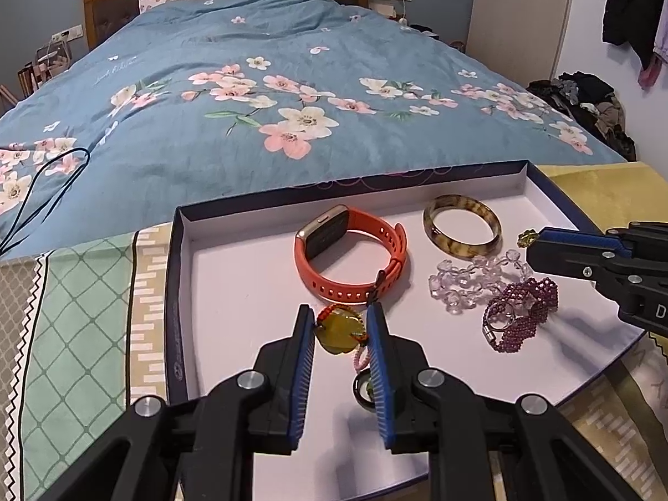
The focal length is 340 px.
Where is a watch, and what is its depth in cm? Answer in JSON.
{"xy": [352, 259], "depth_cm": 22.2}
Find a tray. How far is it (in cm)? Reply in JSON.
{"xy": [180, 270], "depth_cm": 18.5}
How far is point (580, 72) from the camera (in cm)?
128.7
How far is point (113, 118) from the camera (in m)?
0.529
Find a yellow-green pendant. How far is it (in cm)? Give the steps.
Location: (336, 329)
Edges: (336, 303), (343, 353)
Size in pixels = sqrt((343 - 336)**2 + (353 - 303)**2) = 50 px
Real size ~ 1.9 cm
Distance from the camera = focal length * real size / size in pixels = 340 * 1.9 / 50 = 12.9 cm
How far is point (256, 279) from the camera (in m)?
0.205
